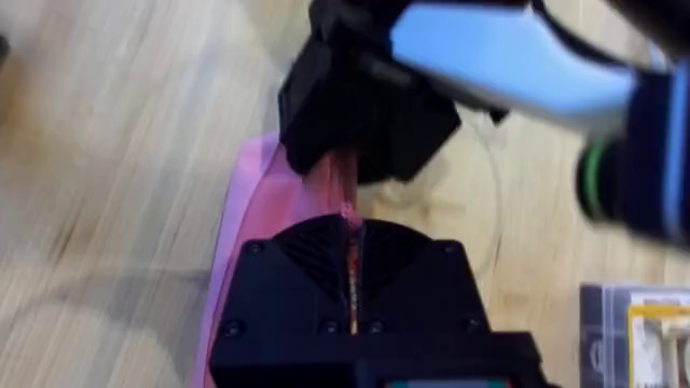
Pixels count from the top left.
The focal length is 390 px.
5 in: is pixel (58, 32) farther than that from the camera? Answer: yes
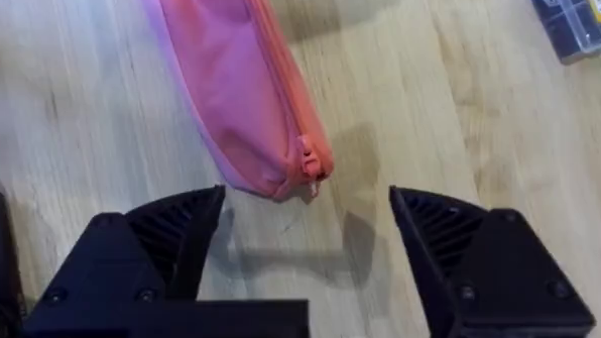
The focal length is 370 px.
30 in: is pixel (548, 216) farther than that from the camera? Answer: no
